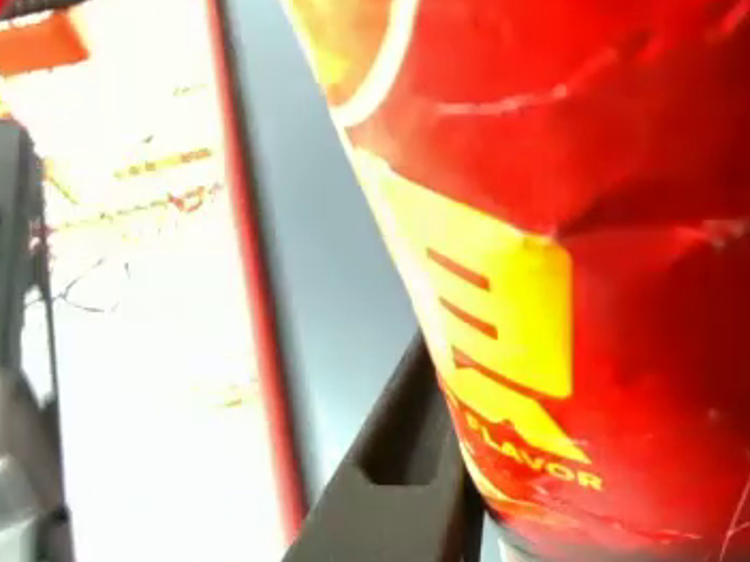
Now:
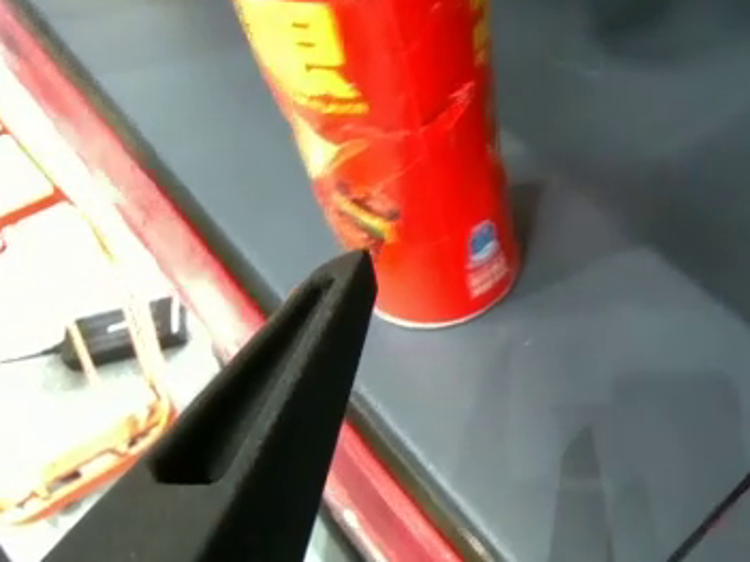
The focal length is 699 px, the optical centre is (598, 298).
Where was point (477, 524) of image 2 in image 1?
out of view
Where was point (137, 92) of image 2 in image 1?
[297, 139]
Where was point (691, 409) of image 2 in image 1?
out of view
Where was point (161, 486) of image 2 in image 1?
on the gripper
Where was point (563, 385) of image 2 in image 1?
out of view
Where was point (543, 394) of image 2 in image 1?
out of view
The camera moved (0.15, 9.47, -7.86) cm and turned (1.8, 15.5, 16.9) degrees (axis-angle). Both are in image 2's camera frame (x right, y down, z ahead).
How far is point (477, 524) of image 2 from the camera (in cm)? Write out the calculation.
In image 1: out of view, so can't triangulate
Estimated depth ≈ 23.1 cm
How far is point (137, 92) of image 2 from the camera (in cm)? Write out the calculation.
In image 1: (297, 139)
Lens distortion: small
Without the rotation = (297, 139) rotated by (-1.8, -15.5, -16.9) degrees = (2, 277)
Parallax in y = 277 - 92 = 185 px
Pixels from centre = 277 - 298 = -21 px
Depth = (focal length * move down - pixels from centre * move ahead) / parallax = (699 * 9.47 - (-21) * (-7.86)) / 185 = (6619.53 - 165.06) / 185 = 6454.47 / 185 = 34.9 cm
